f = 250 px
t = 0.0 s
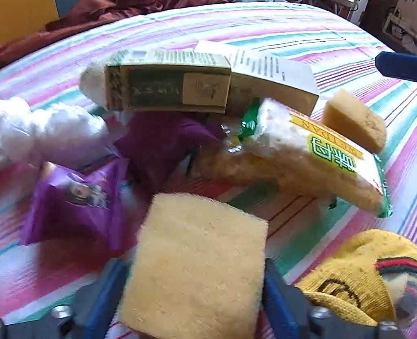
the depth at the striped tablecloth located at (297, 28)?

Around 39.2 centimeters.

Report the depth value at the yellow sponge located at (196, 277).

Roughly 9.3 centimeters.

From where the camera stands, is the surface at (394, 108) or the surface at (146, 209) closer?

the surface at (146, 209)

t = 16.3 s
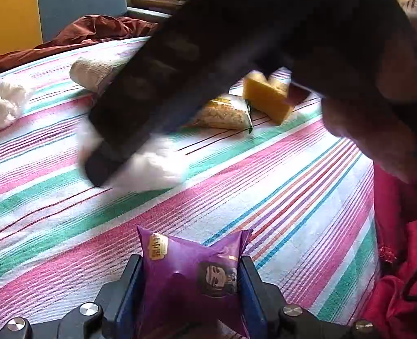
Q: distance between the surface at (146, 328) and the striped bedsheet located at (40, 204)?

I get 10.7 centimeters.

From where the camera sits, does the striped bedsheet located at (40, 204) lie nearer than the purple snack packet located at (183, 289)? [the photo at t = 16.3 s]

No

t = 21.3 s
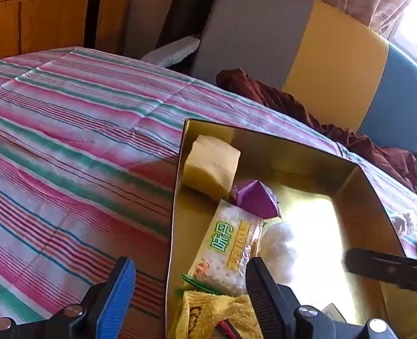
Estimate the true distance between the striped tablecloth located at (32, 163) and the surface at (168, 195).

Approximately 17.0 centimeters.

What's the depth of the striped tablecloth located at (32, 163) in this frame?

It's about 24.6 centimeters away.

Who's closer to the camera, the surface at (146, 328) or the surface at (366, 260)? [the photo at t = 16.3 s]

That's the surface at (146, 328).

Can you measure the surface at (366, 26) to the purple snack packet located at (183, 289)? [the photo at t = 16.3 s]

Best guess: 10.8 centimeters.

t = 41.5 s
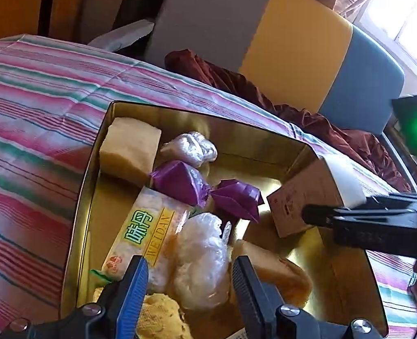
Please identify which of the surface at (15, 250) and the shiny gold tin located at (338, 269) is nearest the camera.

That's the surface at (15, 250).

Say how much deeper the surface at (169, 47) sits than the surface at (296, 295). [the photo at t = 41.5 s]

The surface at (169, 47) sits 75.5 centimeters further back.

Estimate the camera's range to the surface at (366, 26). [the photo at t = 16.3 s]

It's 4.6 centimeters away.

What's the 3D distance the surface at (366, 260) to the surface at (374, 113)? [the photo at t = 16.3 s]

Straight line: 13.1 centimeters.

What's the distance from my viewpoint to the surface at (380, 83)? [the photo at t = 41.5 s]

The camera is 89.9 centimeters from the surface at (380, 83).

